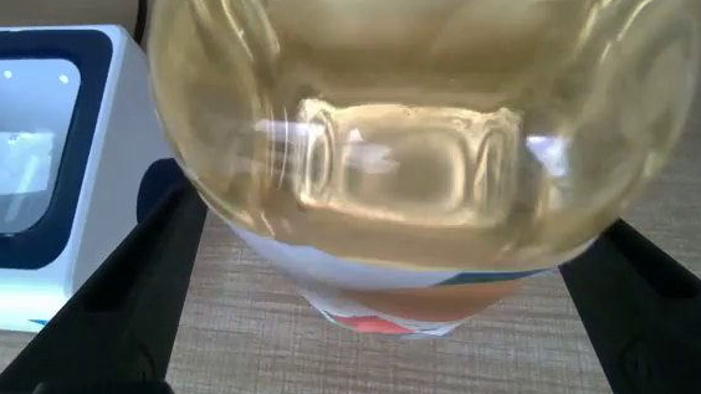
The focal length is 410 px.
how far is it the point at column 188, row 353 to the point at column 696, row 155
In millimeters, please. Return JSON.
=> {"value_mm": 225}
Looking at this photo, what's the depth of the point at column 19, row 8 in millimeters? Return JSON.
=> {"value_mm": 243}
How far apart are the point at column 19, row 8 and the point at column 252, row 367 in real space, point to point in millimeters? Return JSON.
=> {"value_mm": 267}
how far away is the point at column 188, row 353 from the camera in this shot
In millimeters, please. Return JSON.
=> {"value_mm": 154}
